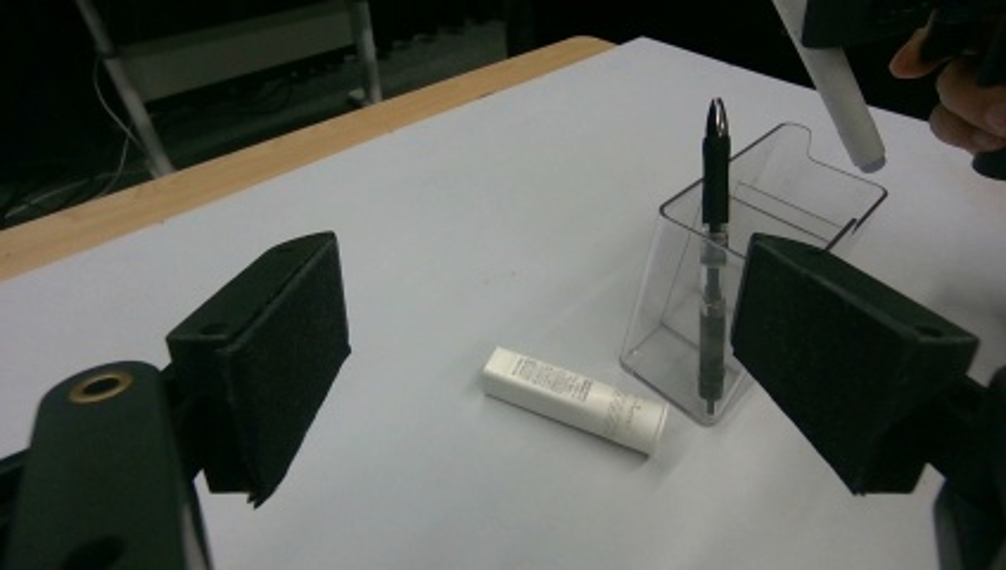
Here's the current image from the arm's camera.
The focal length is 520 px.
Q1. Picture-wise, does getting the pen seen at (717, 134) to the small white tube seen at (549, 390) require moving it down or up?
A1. down

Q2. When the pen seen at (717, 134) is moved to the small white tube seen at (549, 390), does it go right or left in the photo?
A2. left

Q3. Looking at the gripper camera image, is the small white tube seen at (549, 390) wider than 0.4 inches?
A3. yes

